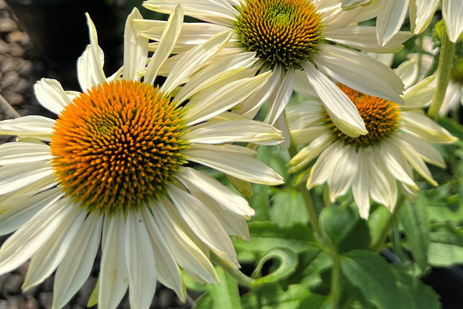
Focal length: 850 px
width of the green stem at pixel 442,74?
Approximately 6 millimeters.

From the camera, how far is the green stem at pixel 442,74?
Approximately 380 millimeters.

